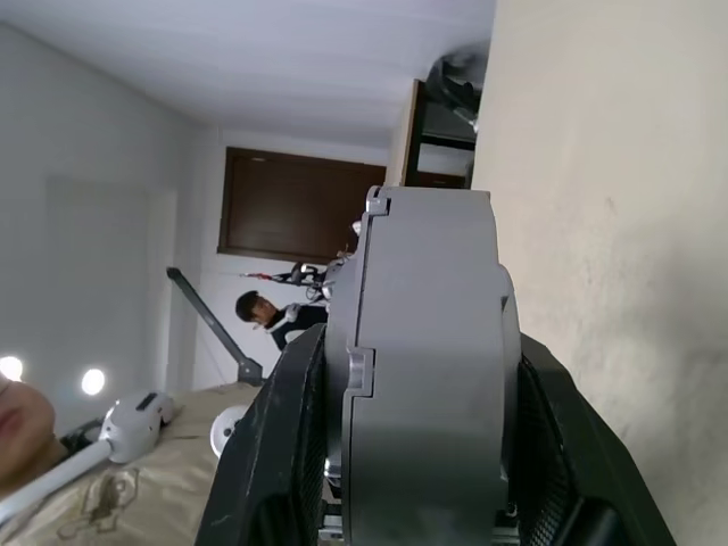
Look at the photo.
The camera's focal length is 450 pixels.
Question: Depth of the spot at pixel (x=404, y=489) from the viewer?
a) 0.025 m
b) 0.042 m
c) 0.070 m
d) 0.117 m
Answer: c)

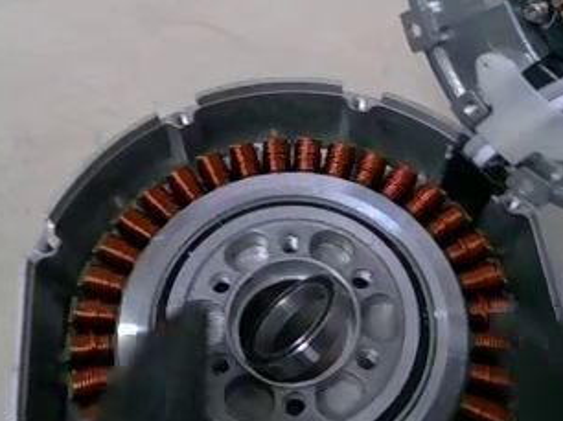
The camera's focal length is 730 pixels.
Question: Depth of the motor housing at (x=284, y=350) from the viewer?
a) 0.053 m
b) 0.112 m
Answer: b)

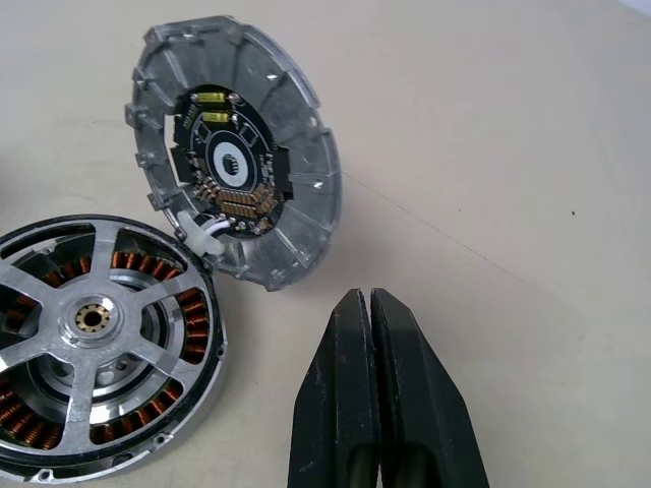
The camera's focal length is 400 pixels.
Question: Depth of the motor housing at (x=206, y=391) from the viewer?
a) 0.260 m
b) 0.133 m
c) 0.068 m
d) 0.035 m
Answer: b)

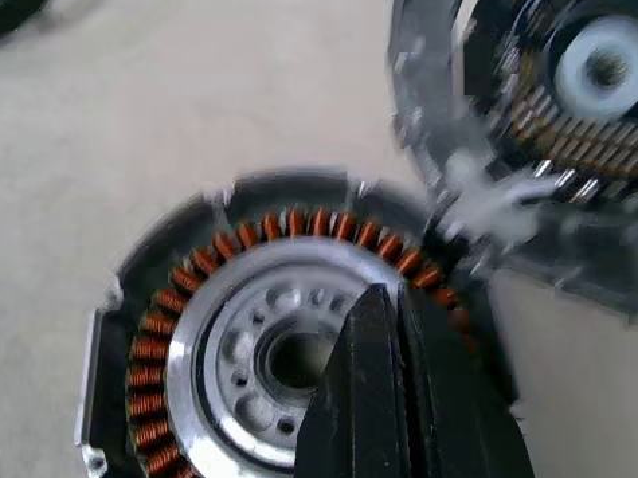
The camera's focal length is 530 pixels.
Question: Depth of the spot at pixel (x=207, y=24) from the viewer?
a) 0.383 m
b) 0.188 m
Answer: b)

